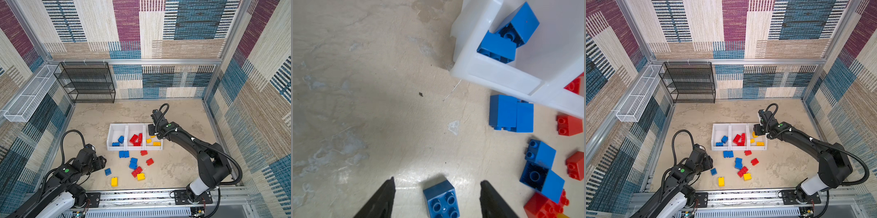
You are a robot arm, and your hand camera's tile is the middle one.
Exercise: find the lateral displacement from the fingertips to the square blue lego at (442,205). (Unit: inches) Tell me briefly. Close to 0.2in to the right.
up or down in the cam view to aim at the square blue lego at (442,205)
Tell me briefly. Down, as the camera sees it.
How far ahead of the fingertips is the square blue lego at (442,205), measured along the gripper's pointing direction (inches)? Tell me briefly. About 1.0in along the axis.
